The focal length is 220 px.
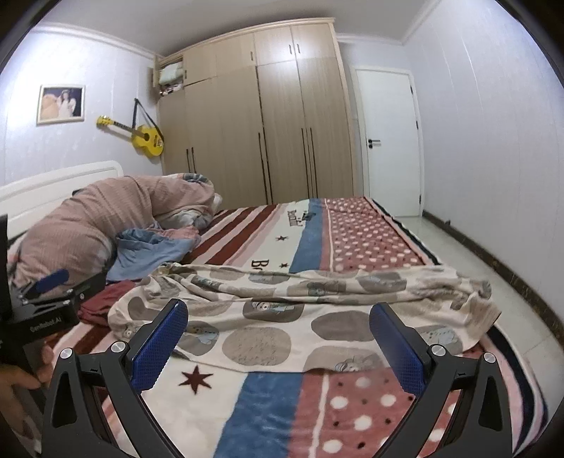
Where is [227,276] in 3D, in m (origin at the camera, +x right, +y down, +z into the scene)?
(-0.131, 0.099, 0.564)

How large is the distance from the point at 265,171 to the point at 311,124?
66.5cm

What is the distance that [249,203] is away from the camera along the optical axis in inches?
88.60

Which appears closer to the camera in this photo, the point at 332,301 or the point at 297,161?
the point at 332,301

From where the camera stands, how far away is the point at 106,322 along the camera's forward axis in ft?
1.185

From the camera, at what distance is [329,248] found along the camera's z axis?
0.661 metres

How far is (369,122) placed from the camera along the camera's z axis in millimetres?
2215

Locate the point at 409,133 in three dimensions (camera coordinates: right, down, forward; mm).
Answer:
(1691, -1357, 2145)

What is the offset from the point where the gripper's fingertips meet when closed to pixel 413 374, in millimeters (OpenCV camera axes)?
(51, 15, -71)

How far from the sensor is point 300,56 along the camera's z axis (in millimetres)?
1600

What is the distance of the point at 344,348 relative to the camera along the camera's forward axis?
28.1 cm

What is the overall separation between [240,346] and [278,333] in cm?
6.6

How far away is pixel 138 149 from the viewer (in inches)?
72.58

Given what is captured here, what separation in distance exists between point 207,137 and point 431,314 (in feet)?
7.845

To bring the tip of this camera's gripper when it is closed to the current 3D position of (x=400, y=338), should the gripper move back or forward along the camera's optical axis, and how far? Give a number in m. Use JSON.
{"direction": "back", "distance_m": 0.057}

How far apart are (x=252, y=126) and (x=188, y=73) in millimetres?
1135

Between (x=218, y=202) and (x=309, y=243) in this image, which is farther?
(x=218, y=202)

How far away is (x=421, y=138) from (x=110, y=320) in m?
3.206

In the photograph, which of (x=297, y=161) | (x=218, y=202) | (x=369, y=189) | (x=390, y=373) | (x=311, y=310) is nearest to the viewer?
(x=390, y=373)

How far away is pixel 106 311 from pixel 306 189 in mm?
1987

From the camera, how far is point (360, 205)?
1.071 meters

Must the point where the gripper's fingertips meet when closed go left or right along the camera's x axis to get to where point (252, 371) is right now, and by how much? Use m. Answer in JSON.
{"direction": "left", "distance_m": 0.035}

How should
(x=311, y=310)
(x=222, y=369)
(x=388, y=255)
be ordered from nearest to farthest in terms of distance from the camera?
(x=222, y=369)
(x=311, y=310)
(x=388, y=255)

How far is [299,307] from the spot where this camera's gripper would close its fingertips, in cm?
26.2

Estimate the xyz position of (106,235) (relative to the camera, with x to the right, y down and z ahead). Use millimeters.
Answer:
(-659, -16, 647)

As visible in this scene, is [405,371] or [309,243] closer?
[405,371]

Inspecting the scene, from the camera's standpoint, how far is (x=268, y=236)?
84.8cm
